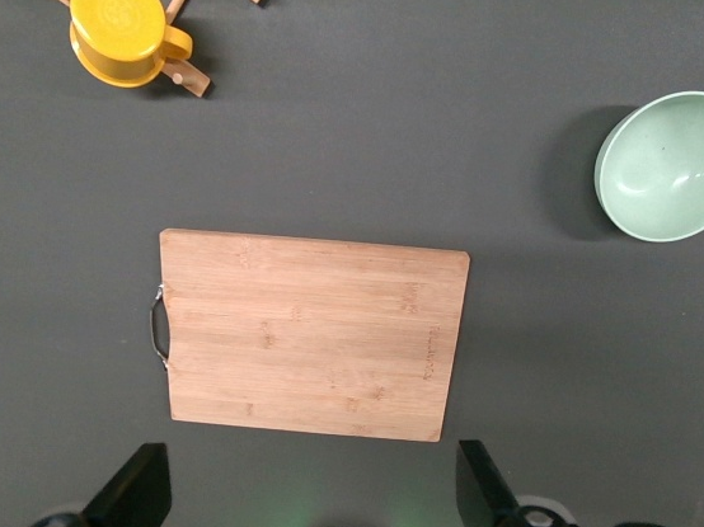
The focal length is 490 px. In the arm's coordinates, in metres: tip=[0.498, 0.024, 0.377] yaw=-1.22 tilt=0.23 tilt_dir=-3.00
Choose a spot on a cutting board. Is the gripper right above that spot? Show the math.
Cutting board: at (304, 335)
Going straight down, the gripper lands at: (352, 233)
Offset right in the image ≈ -0.055 m
Offset up in the image ≈ -0.115 m
Image right, in the arm's axes = (cos(yaw), sin(yaw)) = (cos(-1.22), sin(-1.22)) = (0.344, -0.939)
Image up, in the arm's axes = (-sin(yaw), cos(yaw)) = (0.939, 0.344)
Move = offset right · image right + offset up · image up = -0.055 · (0.344, -0.939) + (-0.115) · (0.939, 0.344) = (-0.127, 0.012) m
New position = tip + move = (0.498, 0.024) + (-0.127, 0.012) = (0.371, 0.036) m
Length of the move = √((-0.127)² + 0.012²) = 0.128 m
Lined up (within 0.02 m)? 0.128 ≥ 0.02, so no
